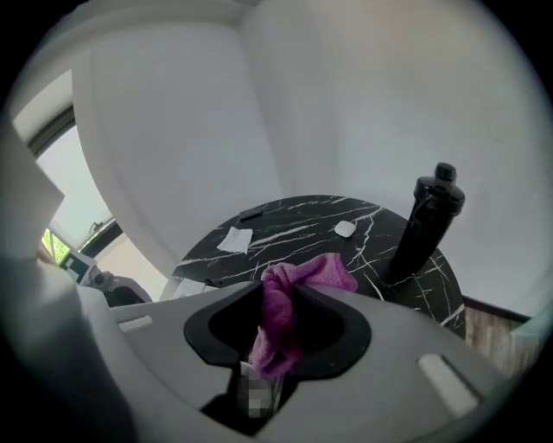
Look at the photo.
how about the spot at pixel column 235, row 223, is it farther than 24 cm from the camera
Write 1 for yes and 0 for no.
1
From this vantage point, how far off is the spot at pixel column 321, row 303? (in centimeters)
about 7 cm
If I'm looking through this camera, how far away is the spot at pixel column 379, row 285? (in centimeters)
about 20 cm
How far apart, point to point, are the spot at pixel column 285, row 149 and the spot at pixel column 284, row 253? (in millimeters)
about 760 mm
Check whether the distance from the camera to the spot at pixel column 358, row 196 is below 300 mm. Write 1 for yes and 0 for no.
0
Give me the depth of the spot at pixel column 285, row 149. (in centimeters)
about 84 cm
